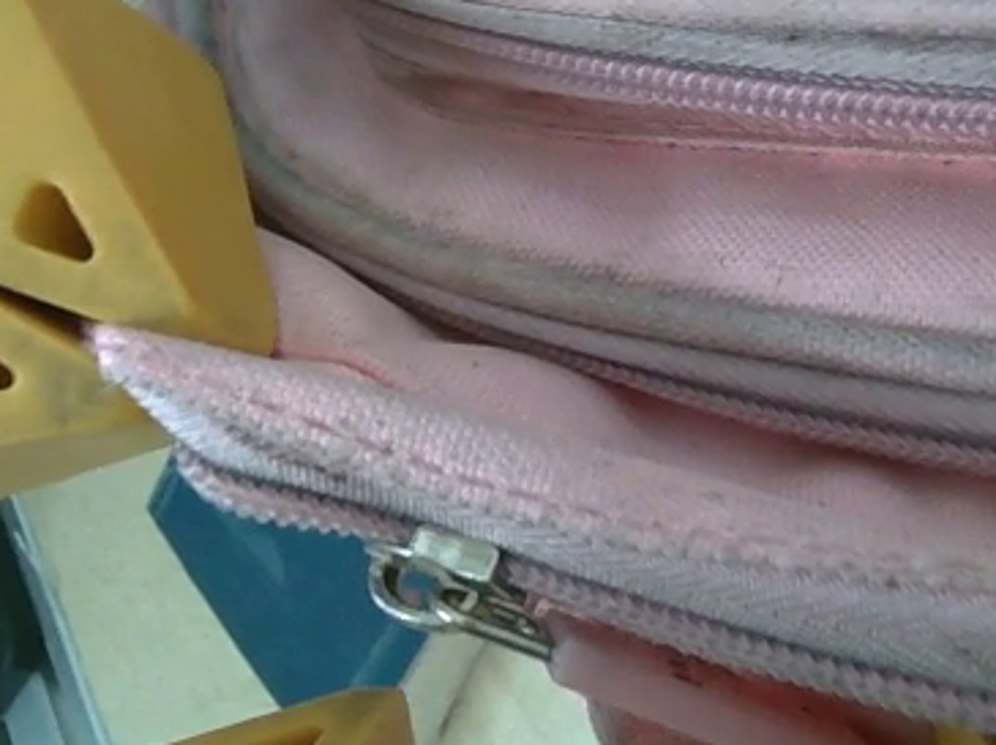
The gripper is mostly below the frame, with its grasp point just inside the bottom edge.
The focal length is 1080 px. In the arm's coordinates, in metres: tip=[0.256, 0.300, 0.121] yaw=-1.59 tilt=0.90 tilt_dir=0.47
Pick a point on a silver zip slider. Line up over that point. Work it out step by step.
Silver zip slider: pixel (451, 593)
Where the gripper would land: (670, 738)
Offset right in the image: about -0.007 m
Offset up in the image: about 0.012 m
Image right, in the arm's axes = (cos(yaw), sin(yaw)) = (cos(-1.59), sin(-1.59)) = (-0.019, -1.000)
Image up, in the arm's axes = (-sin(yaw), cos(yaw)) = (1.000, -0.019)
Move = offset right * image right + offset up * image up = -0.007 * (-0.019, -1.000) + 0.012 * (1.000, -0.019) = (0.012, 0.007) m
New position = tip + move = (0.256, 0.300) + (0.012, 0.007) = (0.268, 0.307) m
Distance to move = sqrt(0.012^2 + 0.007^2) = 0.014 m
Lined up already (within 0.02 m)? 0.014 < 0.02, so yes
